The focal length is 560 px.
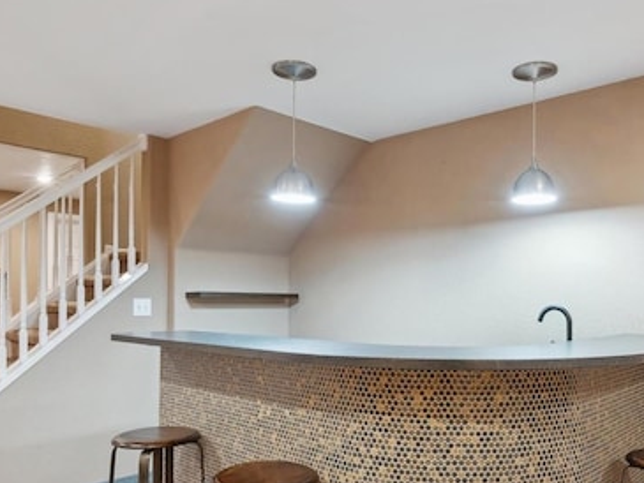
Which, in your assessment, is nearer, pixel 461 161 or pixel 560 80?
pixel 560 80

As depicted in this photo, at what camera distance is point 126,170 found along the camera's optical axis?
485 centimetres

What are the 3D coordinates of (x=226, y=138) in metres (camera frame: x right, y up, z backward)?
(-0.58, 0.64, -3.74)

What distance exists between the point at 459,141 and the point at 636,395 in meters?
1.94

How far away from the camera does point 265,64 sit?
2.90 meters

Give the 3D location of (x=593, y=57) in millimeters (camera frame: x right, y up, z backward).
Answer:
(1294, 871, -2614)

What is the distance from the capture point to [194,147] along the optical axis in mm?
4050

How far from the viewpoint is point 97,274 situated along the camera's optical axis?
12.7 ft

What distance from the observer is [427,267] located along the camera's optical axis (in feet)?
12.3

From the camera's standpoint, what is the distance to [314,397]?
2077 mm

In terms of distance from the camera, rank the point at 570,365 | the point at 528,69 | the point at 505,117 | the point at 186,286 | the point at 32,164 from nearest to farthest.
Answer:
1. the point at 570,365
2. the point at 528,69
3. the point at 505,117
4. the point at 186,286
5. the point at 32,164

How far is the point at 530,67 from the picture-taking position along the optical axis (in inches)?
108

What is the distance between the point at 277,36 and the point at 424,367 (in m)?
1.67

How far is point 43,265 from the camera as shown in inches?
147

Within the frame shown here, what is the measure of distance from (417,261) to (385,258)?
0.95 feet

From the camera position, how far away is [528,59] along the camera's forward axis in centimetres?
267

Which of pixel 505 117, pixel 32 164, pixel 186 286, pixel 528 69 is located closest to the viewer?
pixel 528 69

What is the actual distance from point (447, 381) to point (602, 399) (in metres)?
0.71

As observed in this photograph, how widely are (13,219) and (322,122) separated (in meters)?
1.93

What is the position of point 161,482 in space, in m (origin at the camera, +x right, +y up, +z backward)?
(-0.74, -1.13, -2.63)

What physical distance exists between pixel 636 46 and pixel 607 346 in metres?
1.38

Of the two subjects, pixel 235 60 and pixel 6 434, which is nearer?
pixel 235 60

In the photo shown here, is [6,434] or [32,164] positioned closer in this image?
[6,434]
